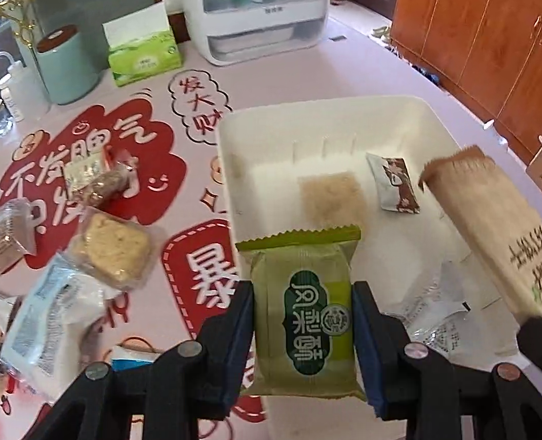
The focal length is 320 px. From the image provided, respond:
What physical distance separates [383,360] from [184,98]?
49.0 centimetres

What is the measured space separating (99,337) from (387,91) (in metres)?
0.54

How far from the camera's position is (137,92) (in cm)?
49.0

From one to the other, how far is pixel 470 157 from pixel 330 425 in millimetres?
234

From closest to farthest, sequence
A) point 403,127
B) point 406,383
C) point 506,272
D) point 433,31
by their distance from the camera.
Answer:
1. point 406,383
2. point 506,272
3. point 403,127
4. point 433,31

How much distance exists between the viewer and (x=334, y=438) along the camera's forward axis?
0.22 m

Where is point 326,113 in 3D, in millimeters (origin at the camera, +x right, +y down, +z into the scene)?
(60, -117, 328)

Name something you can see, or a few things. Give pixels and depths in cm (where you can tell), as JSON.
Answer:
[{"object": "beige snack", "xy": [333, 198], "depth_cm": 32.2}, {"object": "green snack packet", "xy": [306, 310], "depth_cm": 10.7}, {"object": "clear wrapper", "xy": [434, 310]}, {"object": "white bin", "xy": [326, 111], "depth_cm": 32.7}, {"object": "brown-and-white packet", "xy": [396, 182], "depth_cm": 34.1}]

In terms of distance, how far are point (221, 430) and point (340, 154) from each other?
0.33 meters

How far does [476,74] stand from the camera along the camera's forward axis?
55.66 inches

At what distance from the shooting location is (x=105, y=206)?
0.35 meters

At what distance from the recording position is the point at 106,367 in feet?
0.23

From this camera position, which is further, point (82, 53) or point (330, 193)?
point (82, 53)

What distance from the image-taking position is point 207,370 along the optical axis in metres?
0.07

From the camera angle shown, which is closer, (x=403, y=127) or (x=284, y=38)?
(x=403, y=127)

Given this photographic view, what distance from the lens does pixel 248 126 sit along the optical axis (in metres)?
0.32

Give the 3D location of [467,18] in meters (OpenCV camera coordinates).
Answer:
(1.095, -1.156, 1.261)

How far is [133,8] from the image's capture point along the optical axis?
51.2 centimetres
